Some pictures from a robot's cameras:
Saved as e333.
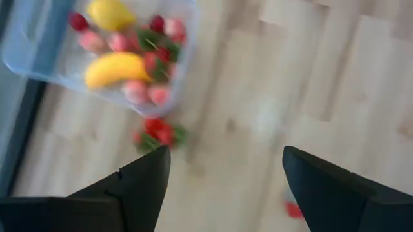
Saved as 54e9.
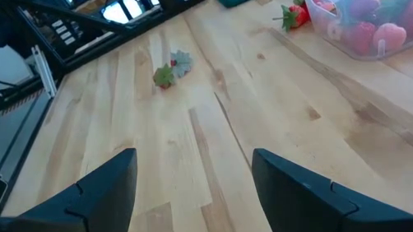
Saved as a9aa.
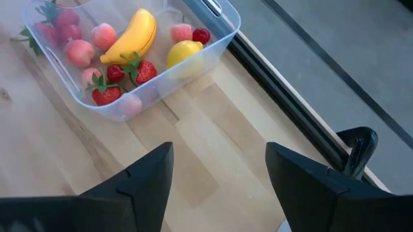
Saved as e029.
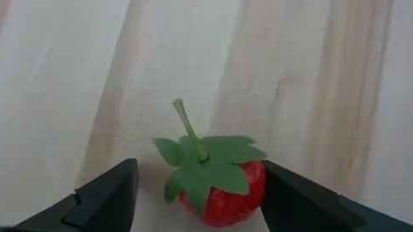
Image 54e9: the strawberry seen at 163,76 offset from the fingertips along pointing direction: 13 in
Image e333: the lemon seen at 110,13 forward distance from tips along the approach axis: 8 in
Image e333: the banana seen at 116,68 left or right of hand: Left
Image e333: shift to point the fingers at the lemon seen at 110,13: 5 in left, 4 in up
